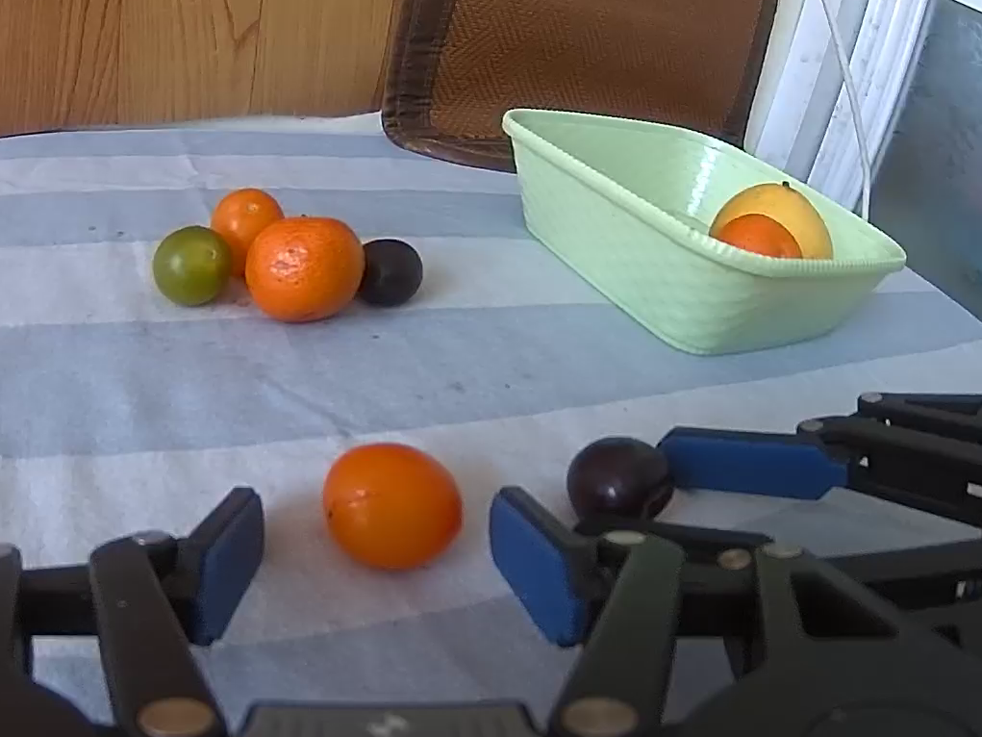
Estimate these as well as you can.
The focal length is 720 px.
Q1. Next, the distance between the green fruit at pixel (189,264) and the orange fruit at pixel (393,507). Give it in m. A rough figure will do. Reply in plain English.
A1. The distance from the green fruit at pixel (189,264) to the orange fruit at pixel (393,507) is 0.12 meters.

Q2. What width must the gripper clear to close on the orange fruit at pixel (393,507), in m? A rough figure will do. Reply in plain English.
A2. To fit around the orange fruit at pixel (393,507), the fingers should spread 0.03 meters.

Q3. Not the length, the width: how wide is the green fruit at pixel (189,264), in m? A rough figure will do. Reply in plain English.
A3. The true width of the green fruit at pixel (189,264) is 0.03 meters.

Q4. Any idea how far the pale green tray at pixel (622,198) is from the small orange at pixel (243,212), in m? A rough figure will do. Reply in plain English.
A4. The Euclidean distance from the pale green tray at pixel (622,198) to the small orange at pixel (243,212) measures 0.14 meters.

Q5. From this vantage point, how far off is the pale green tray, in m? A rough figure will do. Reply in plain English.
A5. From the viewpoint of this photo, the pale green tray is 0.26 meters away.

